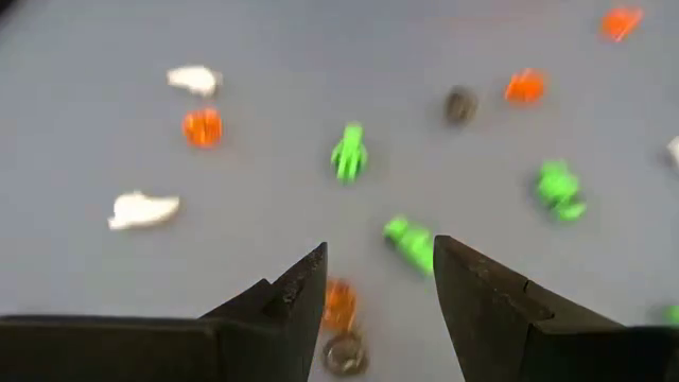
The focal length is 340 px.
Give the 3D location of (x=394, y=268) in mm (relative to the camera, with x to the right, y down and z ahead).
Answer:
(27, 39, 179)

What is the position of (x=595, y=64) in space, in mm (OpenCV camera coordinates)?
(193, -100, 259)

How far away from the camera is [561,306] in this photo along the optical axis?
0.063m

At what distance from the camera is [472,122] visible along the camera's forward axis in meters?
0.229

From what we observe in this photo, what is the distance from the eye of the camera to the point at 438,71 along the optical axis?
25.4 cm

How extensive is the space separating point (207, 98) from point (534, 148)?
0.727 feet

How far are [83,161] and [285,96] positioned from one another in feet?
0.440

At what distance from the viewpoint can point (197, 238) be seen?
0.614ft

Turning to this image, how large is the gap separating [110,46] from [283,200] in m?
0.201

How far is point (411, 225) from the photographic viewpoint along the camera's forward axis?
192 millimetres

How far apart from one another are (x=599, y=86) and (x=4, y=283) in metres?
0.387

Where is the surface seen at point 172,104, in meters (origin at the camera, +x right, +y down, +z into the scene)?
(-0.118, -0.062, 0.236)

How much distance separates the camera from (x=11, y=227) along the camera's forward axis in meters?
0.189

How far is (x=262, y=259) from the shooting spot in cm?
18.1

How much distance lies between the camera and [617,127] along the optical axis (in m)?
0.227

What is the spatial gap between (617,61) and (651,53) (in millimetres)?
31

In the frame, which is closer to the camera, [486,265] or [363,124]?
[486,265]

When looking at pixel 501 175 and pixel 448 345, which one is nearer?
pixel 448 345

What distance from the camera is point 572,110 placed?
235mm

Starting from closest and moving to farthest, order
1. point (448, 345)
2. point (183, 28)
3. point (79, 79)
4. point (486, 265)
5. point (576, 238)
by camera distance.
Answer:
point (486, 265) → point (448, 345) → point (576, 238) → point (79, 79) → point (183, 28)

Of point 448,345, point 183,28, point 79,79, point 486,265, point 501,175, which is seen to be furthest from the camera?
point 183,28

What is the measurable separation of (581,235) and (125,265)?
0.248 meters

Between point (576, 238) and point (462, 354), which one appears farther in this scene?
point (576, 238)
